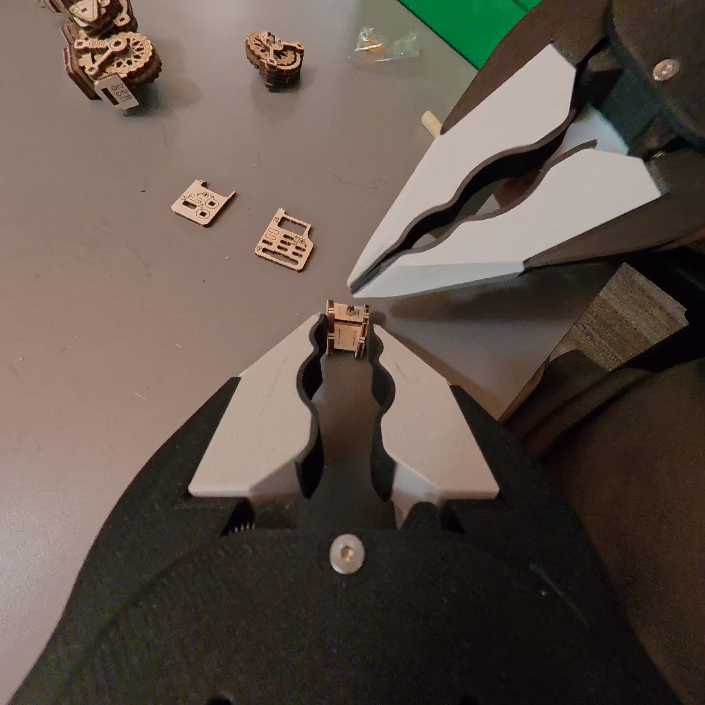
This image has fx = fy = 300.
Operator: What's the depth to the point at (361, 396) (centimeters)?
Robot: 15.0 cm
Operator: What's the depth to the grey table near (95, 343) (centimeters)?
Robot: 13.4 cm
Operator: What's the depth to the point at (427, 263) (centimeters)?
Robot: 11.0 cm
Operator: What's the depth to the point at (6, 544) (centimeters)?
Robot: 10.4 cm
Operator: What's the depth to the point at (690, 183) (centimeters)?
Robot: 8.7 cm
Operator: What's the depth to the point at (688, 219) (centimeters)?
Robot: 8.8 cm
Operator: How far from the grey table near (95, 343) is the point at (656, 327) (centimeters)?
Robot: 191.1 cm
